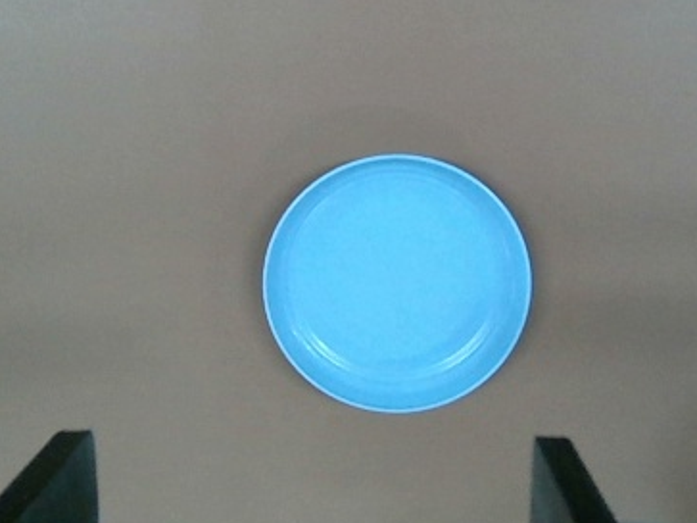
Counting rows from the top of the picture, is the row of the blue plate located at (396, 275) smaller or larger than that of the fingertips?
smaller
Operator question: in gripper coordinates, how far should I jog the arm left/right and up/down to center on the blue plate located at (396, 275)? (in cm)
3.5 right / 5.7 down
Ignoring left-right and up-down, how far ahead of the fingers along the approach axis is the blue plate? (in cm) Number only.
39.8
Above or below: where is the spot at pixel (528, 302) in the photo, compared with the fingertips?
above
